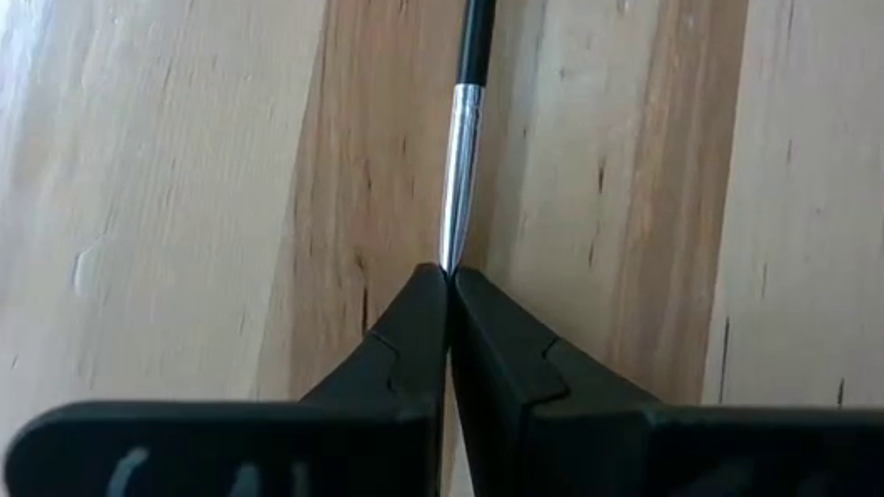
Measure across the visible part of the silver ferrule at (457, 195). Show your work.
True size ≈ 3.4 cm
Edges: (449, 274), (469, 85)
Size in the image = √((469 − 449)² + (274 − 85)²) = 190 px
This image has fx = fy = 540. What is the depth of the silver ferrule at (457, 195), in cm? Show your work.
Distance = focal length × true size / size in the image = 540 × 3.4 / 190 = 9.7 cm
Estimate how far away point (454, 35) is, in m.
0.101
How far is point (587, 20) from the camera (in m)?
0.098
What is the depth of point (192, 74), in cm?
10.8
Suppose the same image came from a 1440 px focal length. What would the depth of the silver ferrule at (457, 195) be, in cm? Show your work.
Distance = focal length × true size / size in the image = 1440 × 3.4 / 190 = 25.8 cm
